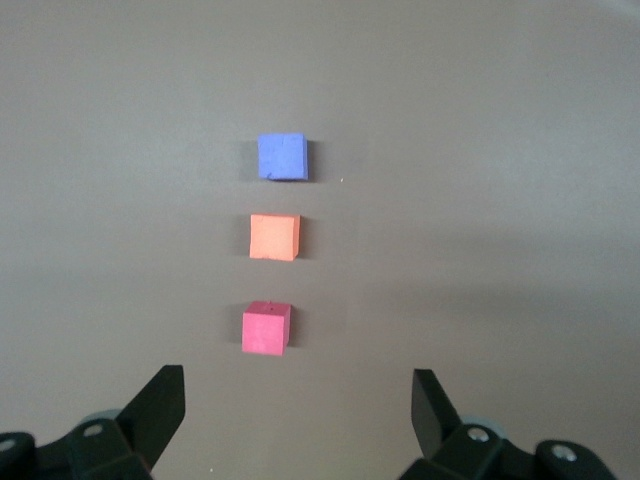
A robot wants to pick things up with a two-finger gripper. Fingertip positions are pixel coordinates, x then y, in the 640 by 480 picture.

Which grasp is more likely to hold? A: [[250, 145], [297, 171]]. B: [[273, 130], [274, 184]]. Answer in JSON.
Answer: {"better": "B", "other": "finger_hits_object"}

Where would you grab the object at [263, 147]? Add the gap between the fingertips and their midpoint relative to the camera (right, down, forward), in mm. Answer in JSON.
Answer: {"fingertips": [[256, 158], [312, 157]], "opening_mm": 80, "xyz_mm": [-54, -121, 544]}

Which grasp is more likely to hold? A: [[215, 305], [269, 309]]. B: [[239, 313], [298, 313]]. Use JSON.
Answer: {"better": "B", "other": "finger_hits_object"}

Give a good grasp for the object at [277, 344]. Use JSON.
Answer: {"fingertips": [[240, 316], [295, 323]]}

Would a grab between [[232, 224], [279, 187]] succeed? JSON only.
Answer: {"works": false, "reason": "slips"}

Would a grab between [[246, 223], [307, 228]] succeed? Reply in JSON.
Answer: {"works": true}

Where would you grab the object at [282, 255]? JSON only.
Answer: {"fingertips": [[249, 233], [304, 237]]}

